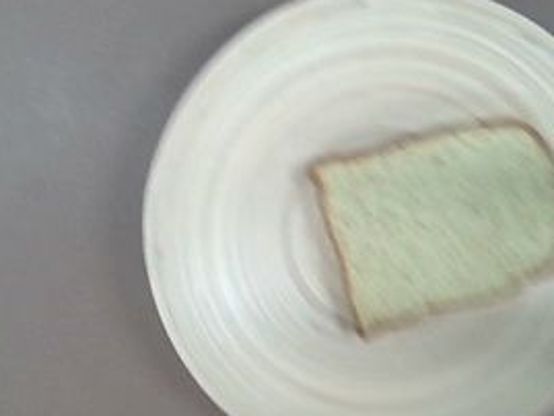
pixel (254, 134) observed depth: 50.7 cm.
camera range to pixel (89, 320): 53.5 cm.
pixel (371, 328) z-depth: 51.8 cm.
